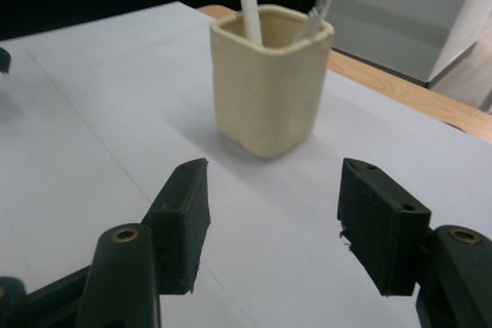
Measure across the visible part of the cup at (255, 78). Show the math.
Real span ≈ 9.5 cm
Edges: (212, 69), (320, 93)
Apparent span = √((320 - 212)² + (93 - 69)²) = 111 px
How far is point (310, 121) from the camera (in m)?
0.28
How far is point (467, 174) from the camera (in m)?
0.28
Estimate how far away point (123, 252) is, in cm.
6.2
